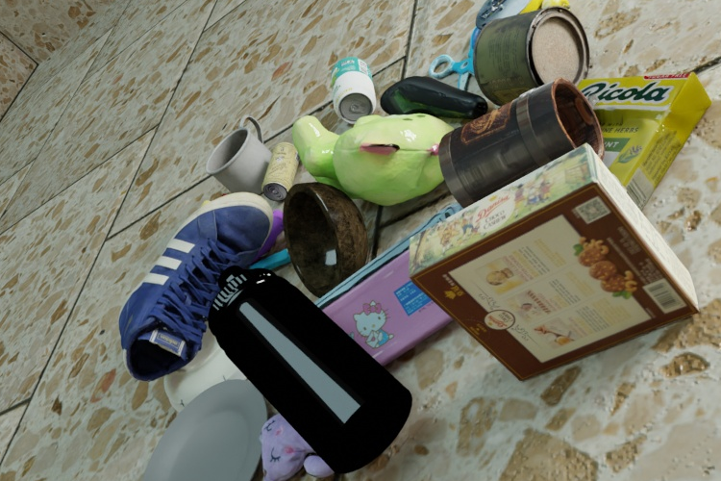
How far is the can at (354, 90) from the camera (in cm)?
115.5
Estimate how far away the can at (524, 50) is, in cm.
86.5
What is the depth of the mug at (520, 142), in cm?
72.7
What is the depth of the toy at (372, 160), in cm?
93.3
